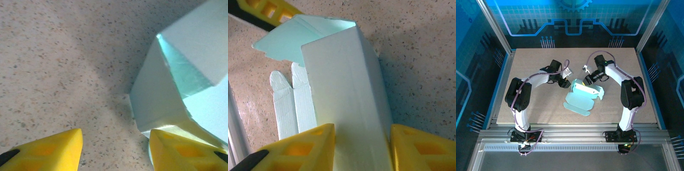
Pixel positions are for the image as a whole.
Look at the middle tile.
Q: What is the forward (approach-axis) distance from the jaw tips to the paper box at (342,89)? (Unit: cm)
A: 1.3cm.
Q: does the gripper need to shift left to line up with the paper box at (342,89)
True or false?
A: True.
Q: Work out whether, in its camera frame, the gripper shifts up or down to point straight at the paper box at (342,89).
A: Up.
